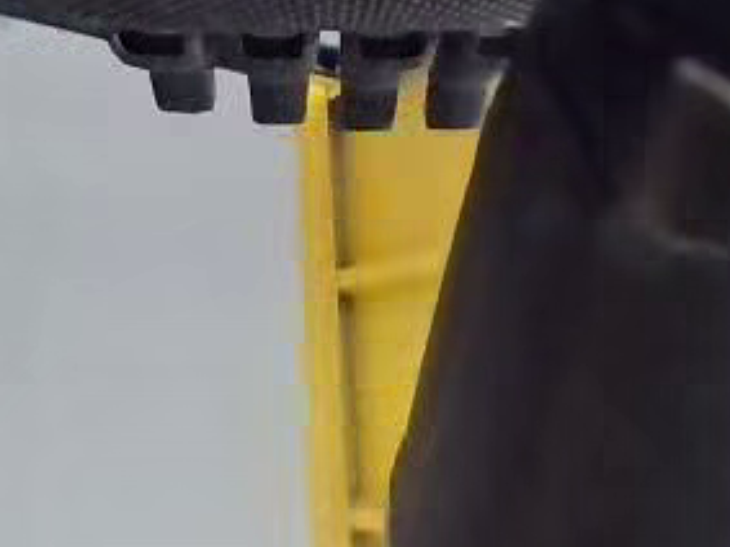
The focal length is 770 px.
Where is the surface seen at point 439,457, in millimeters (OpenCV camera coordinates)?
(6, 16, 67)

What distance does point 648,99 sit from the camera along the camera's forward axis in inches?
1.93

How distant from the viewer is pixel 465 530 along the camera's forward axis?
0.213 ft

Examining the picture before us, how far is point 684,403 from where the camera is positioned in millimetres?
53

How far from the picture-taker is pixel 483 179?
0.062 meters

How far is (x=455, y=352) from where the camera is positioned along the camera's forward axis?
0.065 metres

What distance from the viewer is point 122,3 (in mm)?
71

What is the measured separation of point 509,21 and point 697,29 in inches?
0.82

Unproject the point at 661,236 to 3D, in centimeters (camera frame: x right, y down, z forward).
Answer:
(1.8, -0.2, 4.9)

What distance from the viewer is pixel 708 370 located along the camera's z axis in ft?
0.170

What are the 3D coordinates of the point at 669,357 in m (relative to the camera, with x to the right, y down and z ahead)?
(0.020, 0.005, 0.052)

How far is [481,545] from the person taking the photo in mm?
64

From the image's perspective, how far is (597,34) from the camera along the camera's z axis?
0.052 metres

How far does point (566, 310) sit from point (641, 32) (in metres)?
0.019

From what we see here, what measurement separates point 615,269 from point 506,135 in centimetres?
1.4
